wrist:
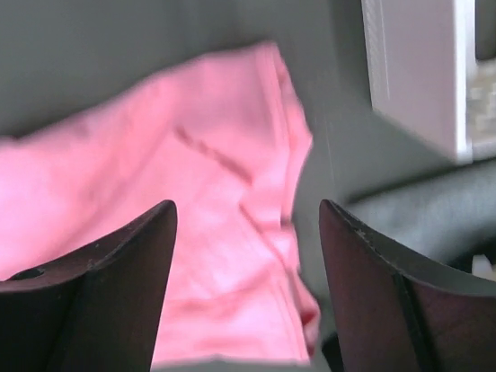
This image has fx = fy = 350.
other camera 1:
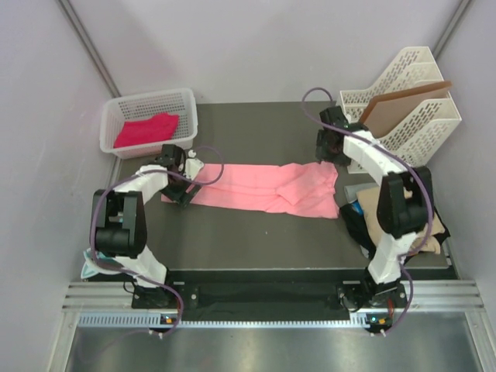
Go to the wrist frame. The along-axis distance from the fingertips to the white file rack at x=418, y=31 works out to 5.0 cm.
